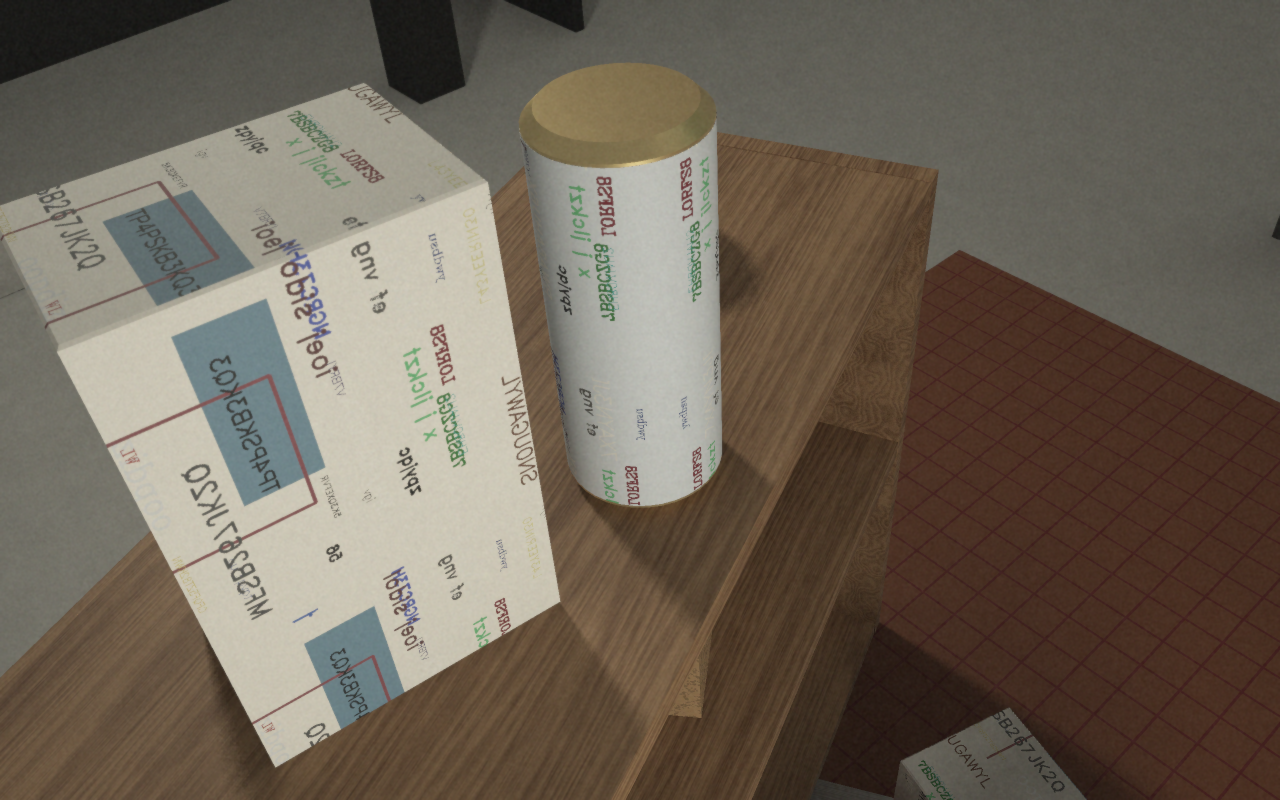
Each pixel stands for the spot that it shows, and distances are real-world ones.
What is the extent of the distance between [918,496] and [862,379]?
0.823 ft

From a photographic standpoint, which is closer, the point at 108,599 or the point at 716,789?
the point at 108,599

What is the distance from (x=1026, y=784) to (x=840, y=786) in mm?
124

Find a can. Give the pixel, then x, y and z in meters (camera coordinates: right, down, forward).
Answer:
[630,275], at (-0.003, -0.034, 0.302)

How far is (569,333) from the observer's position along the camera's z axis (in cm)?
32.4

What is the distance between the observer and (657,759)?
48.1cm

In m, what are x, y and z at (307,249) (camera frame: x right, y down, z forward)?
(-0.068, -0.031, 0.227)

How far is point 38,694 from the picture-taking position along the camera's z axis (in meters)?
0.33

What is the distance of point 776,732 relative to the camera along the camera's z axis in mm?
492

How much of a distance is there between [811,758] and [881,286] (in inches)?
12.74

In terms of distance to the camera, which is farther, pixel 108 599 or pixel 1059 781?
pixel 1059 781

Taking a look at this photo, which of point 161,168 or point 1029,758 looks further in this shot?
point 1029,758

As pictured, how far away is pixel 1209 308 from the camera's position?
6.747ft

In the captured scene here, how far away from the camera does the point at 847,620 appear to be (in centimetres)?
72.8

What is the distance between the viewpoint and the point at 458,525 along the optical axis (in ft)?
0.97

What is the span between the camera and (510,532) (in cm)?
31.0

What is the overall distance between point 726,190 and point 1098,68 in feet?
8.62

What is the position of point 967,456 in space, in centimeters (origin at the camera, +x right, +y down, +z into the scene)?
(24.8, 4.3, 84.8)
